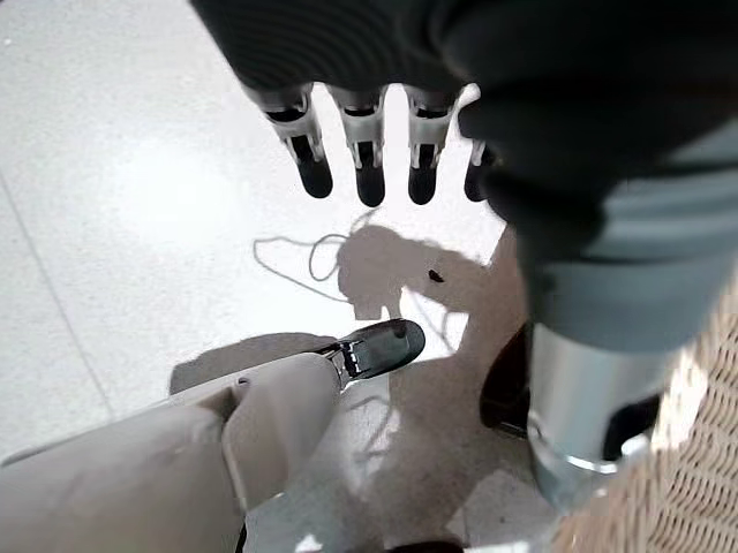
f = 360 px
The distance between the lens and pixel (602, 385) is 3.6 inches.
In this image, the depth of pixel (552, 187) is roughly 2.5 inches.
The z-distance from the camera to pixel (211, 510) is 6.3 inches.
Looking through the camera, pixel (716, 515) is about 8.9 inches away.
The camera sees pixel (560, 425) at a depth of 4.4 inches.
